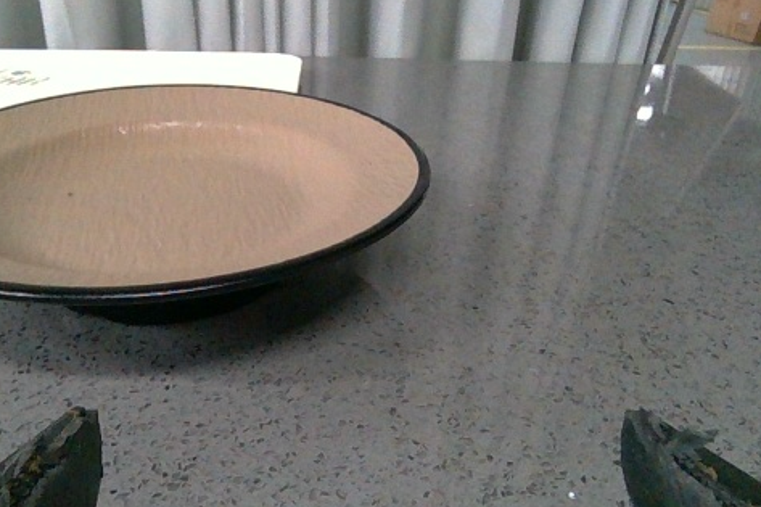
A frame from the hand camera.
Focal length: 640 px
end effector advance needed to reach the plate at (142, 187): 22.0cm
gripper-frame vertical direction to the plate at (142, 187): down
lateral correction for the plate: left
